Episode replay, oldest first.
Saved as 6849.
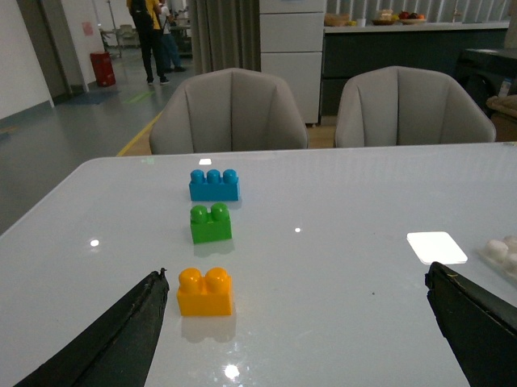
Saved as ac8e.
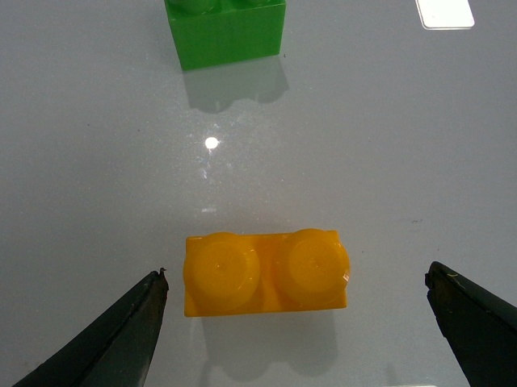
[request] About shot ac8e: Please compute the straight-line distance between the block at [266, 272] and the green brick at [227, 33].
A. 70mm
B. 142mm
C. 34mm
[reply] B
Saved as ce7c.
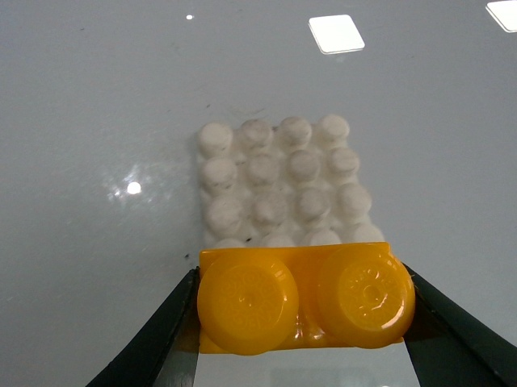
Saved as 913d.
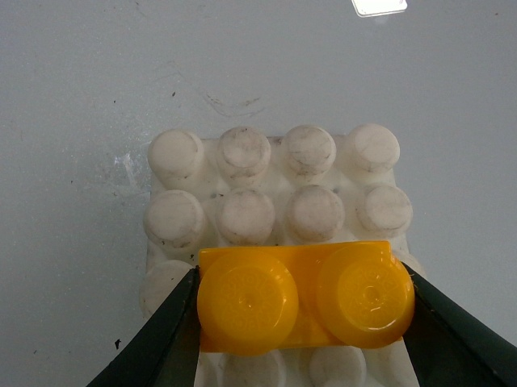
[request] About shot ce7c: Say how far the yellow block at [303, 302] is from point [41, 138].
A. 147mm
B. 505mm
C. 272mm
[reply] C
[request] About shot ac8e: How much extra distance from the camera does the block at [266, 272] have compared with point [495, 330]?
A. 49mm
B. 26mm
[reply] A
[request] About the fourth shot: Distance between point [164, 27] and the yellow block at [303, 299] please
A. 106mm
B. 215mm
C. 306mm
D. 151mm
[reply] B
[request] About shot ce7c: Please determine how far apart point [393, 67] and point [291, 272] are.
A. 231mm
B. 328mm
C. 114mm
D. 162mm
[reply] B
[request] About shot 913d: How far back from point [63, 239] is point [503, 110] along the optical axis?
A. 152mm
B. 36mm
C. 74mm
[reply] B
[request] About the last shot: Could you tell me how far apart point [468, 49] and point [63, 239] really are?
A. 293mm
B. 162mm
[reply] A
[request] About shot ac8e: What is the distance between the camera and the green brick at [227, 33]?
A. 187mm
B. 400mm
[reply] A
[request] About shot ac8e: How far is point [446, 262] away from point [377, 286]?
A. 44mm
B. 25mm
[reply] A
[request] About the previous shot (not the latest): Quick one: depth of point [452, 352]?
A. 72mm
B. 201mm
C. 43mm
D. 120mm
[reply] A
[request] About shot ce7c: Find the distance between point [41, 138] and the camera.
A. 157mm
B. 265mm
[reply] B
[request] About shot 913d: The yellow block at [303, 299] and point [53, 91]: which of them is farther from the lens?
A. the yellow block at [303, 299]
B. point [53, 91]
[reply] B
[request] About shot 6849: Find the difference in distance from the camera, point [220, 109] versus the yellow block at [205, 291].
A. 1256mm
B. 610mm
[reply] B
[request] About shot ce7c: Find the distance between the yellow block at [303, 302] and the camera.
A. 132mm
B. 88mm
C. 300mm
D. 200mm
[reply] B
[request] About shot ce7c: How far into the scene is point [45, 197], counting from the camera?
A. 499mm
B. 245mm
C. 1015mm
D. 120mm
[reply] B
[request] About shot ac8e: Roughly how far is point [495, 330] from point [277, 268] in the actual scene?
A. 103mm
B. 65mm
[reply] B
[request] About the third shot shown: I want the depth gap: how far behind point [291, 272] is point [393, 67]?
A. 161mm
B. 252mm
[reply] B
